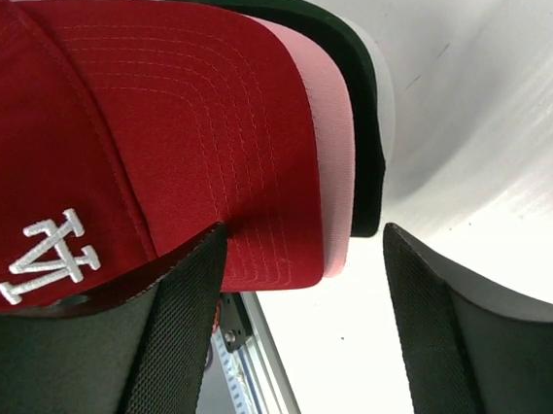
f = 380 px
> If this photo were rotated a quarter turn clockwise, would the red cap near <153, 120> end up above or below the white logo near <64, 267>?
Below
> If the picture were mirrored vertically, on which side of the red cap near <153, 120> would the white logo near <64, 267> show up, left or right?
Left
